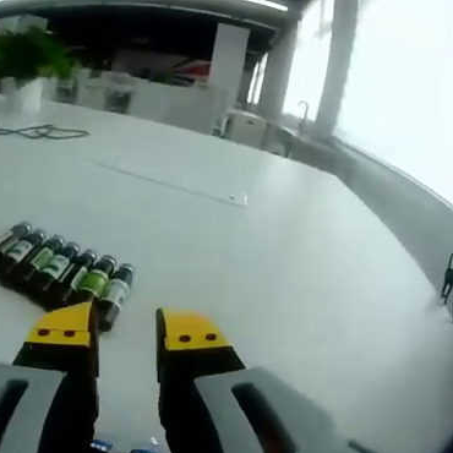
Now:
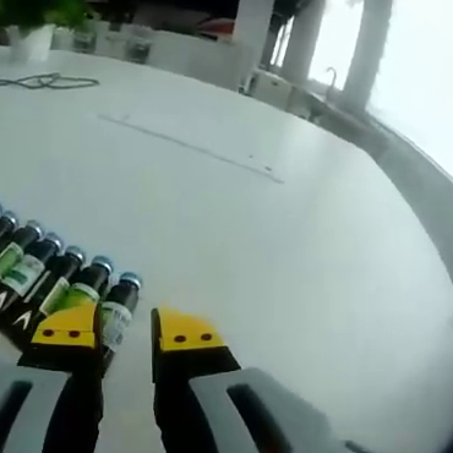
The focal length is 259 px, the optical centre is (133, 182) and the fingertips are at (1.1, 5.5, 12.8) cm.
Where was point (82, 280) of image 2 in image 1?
[98, 268]
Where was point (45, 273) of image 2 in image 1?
[71, 265]
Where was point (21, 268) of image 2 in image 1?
[54, 262]
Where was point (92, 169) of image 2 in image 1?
[93, 203]
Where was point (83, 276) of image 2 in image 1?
[97, 266]
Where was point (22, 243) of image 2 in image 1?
[52, 248]
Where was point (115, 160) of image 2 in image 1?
[110, 197]
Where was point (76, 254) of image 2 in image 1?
[90, 254]
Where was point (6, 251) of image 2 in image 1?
[42, 253]
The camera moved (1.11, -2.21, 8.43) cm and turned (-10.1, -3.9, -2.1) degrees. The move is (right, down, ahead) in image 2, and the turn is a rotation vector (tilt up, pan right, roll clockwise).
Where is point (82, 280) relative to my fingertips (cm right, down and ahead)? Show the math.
Same point in image 1: (98, 268)
Lens distortion: small
Corrected for the turn = (98, 268) rotated by (10.1, 3.9, 2.1) degrees = (115, 218)
Parallax in y = 218 − 280 = -62 px
Pixels from centre = 218 − 182 = 36 px
Depth = (focal length × move down − pixels from centre × move ahead) ÷ parallax = (259 × (-2.21) − 36 × 8.43) ÷ (-62) = (-572.39 − 303.48) ÷ (-62) = -875.87 ÷ (-62) = 14.1 cm
Right of the camera ≈ -3.0 cm
Down from the camera ≈ 5.7 cm
Offset = (right, down, depth) − fingertips = (-3.0, 5.7, 14.1) − (1.1, 5.5, 12.8) = (-4.1, 0.2, 1.3) cm
If I closed now, would that point be between the fingertips? maybe
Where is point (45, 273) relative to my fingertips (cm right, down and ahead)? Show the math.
Same point in image 1: (71, 265)
Lens distortion: large, but it mostly cancels out here
Corrected for the turn = (71, 265) rotated by (10.1, 3.9, 2.1) degrees = (89, 214)
Parallax in y = 214 − 273 = -59 px
Pixels from centre = 214 − 182 = 32 px
Depth = (focal length × move down − pixels from centre × move ahead) ÷ parallax = (259 × (-2.21) − 32 × 8.43) ÷ (-59) = (-572.39 − 269.76) ÷ (-59) = -842.15 ÷ (-59) = 14.3 cm
Right of the camera ≈ -5.3 cm
Down from the camera ≈ 5.5 cm
Offset = (right, down, depth) − fingertips = (-5.3, 5.5, 14.3) − (1.1, 5.5, 12.8) = (-6.4, 0.0, 1.5) cm
If I closed now, would that point be between the fingertips? no
